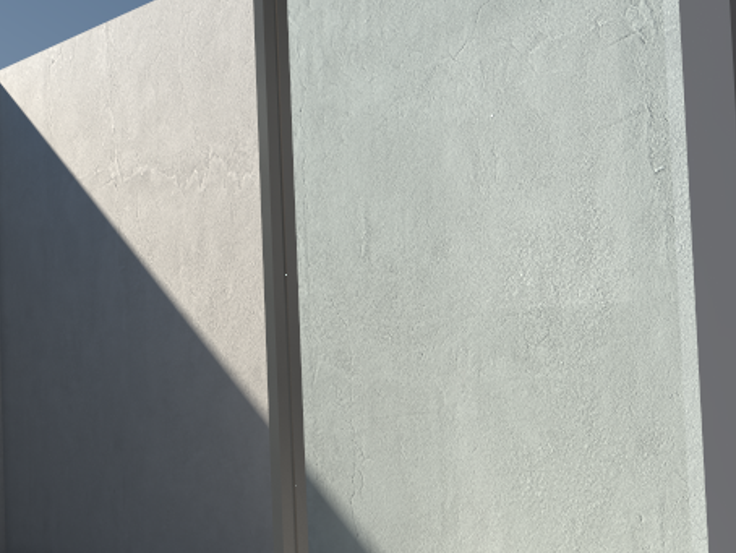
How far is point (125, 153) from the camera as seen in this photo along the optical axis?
7033mm

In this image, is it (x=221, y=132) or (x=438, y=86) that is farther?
(x=221, y=132)

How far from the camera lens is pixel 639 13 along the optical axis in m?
2.49

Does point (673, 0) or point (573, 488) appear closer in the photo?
point (573, 488)

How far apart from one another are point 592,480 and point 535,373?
0.21m

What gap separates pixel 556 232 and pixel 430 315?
311mm

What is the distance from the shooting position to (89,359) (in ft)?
23.8

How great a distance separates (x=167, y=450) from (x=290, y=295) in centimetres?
491

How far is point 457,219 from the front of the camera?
2156 millimetres

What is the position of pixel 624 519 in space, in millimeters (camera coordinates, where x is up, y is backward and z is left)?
(-393, -2346, -413)

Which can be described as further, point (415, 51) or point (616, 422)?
point (616, 422)

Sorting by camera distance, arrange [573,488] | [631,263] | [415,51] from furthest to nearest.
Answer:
[631,263] → [573,488] → [415,51]

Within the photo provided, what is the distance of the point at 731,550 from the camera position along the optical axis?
2.42 metres

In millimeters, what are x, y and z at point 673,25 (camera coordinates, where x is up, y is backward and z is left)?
(433, -2546, -524)

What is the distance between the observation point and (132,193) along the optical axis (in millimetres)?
6979

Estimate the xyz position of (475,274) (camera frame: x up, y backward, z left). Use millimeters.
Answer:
(2, -2170, -160)

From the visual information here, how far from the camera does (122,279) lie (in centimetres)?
703

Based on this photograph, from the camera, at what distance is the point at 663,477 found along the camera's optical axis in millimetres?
2421

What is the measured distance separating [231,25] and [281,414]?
4713mm

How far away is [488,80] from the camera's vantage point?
87.7 inches

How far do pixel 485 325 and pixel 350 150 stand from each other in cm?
35

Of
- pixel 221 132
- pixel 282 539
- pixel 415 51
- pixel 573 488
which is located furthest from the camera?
pixel 221 132

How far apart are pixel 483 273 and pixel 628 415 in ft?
1.28
